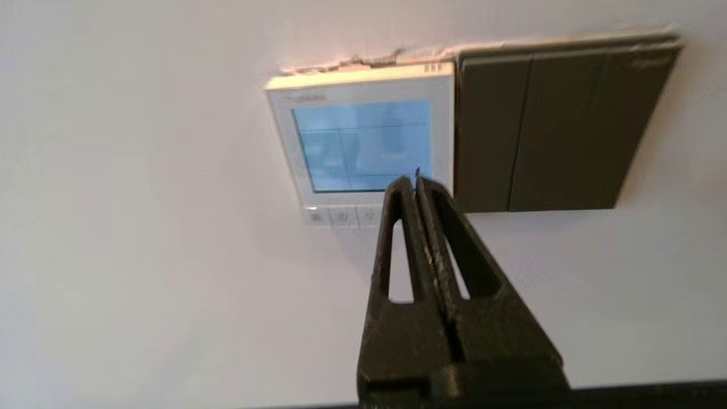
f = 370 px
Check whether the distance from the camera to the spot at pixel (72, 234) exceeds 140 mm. yes
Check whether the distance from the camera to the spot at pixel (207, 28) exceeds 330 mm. no
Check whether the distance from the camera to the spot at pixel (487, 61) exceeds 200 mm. no
